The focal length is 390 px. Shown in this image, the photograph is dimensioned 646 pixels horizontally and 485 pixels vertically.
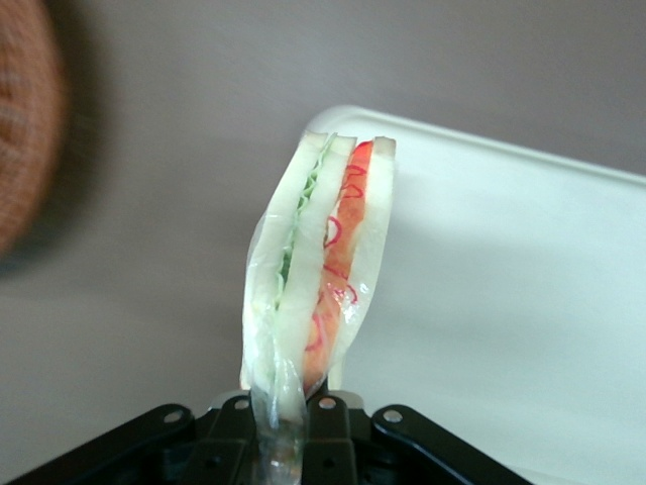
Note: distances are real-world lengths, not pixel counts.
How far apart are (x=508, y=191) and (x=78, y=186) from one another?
0.314 m

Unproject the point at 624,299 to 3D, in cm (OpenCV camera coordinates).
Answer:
(21.7, 3.8, 28.3)

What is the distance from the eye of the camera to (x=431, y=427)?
0.344 ft

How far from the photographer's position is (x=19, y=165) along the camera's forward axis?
23.3 centimetres

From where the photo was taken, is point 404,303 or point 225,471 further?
point 404,303

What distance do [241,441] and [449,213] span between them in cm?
22.5

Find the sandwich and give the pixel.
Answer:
(321,274)

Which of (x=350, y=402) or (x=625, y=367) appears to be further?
(x=625, y=367)

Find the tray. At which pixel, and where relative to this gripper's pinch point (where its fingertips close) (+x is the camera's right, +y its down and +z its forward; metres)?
[505, 304], offset (0.146, -0.010, 0.127)

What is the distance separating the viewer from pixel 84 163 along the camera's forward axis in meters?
0.288

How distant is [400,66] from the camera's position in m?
0.259

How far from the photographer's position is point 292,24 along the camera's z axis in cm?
25.8

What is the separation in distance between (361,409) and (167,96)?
9.83 inches

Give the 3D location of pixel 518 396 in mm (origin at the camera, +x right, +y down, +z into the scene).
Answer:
(152, 118, 308)

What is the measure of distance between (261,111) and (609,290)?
280 mm

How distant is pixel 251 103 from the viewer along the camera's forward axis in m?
0.271

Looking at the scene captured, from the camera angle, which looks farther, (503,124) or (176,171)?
(176,171)

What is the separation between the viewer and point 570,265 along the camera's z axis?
0.280 meters

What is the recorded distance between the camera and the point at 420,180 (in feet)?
0.899
